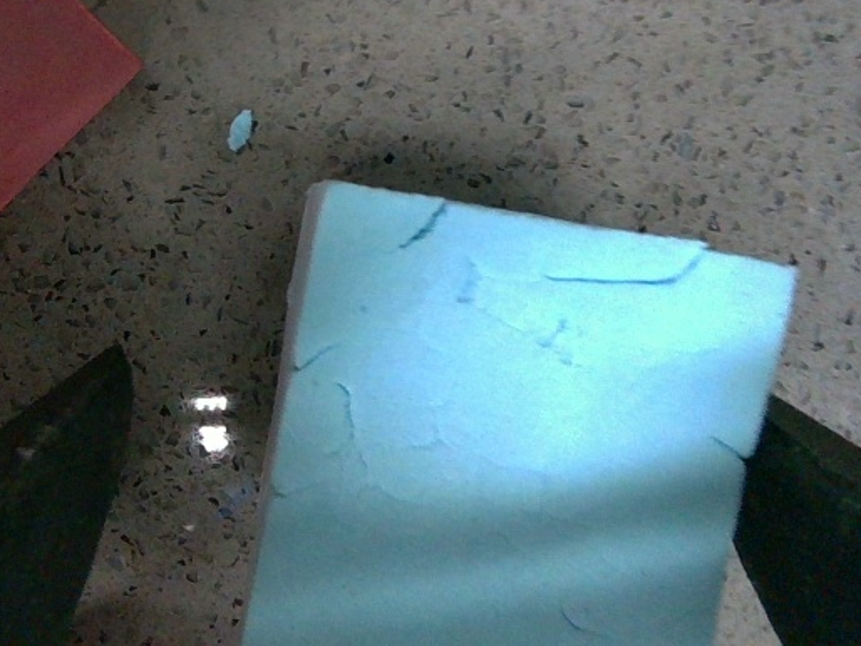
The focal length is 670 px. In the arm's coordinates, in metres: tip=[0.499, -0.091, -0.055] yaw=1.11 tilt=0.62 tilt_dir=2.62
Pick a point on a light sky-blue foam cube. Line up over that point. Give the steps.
Light sky-blue foam cube: at (513, 429)
Where the gripper would land: (411, 375)
Error right in the picture ≈ 0.009 m
Error up in the picture ≈ -0.004 m
Picture right, in the arm's axes = (cos(yaw), sin(yaw)) = (cos(1.11), sin(1.11)) = (0.445, 0.896)
Picture up, in the arm's axes = (-sin(yaw), cos(yaw)) = (-0.896, 0.445)
Move = error right × picture right + error up × picture up = 0.009 × (0.445, 0.896) + (-0.004) × (-0.896, 0.445) = (0.008, 0.006) m
Target = tip + move = (0.499, -0.091) + (0.008, 0.006) = (0.507, -0.085) m
Distance to move = √(0.008² + 0.006²) = 0.010 m
Already lined up (within 0.02 m)? 0.010 < 0.02, so yes
